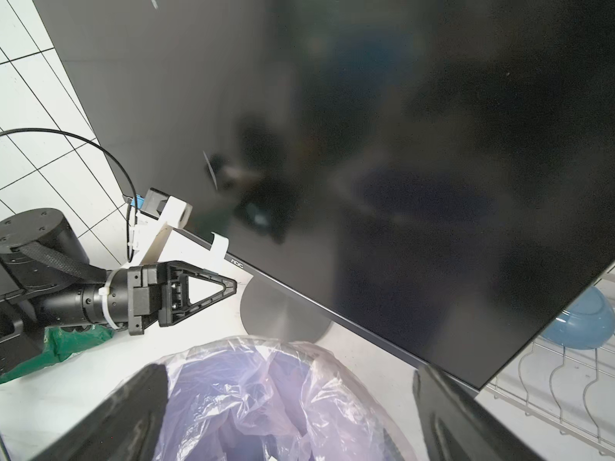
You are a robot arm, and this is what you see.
deeper of point (279, 427) and point (598, 140):
point (279, 427)
deeper of point (416, 186) and point (493, 115):
point (416, 186)
deeper of point (337, 179) and point (18, 360):
point (18, 360)
estimated depth of point (271, 60):
18 cm
dist point (493, 115) to point (598, 140):
4 cm
